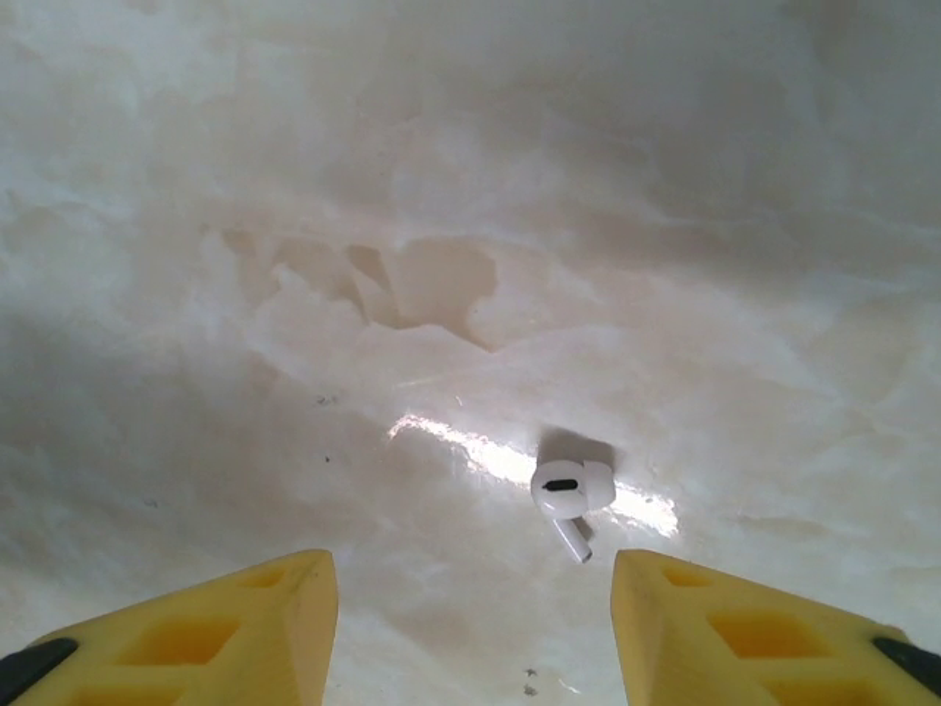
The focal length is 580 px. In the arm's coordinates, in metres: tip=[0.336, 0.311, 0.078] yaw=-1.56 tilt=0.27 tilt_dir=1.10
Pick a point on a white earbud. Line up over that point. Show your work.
White earbud: pixel (566, 489)
Going straight down, the gripper lands at: (531, 411)
Error right in the image ~ 0.011 m
Error up in the image ~ -0.019 m
Image right, in the arm's axes = (cos(yaw), sin(yaw)) = (cos(-1.56), sin(-1.56)) = (0.011, -1.000)
Image up, in the arm's axes = (-sin(yaw), cos(yaw)) = (1.000, 0.011)
Move = error right * image right + error up * image up = 0.011 * (0.011, -1.000) + (-0.019) * (1.000, 0.011) = (-0.019, -0.011) m
Target = tip + move = (0.336, 0.311) + (-0.019, -0.011) = (0.317, 0.300) m
Length of the move = sqrt((-0.019)**2 + (-0.011)**2) = 0.022 m
Lined up before the move (within 0.02 m)? 0.022 >= 0.02, so no
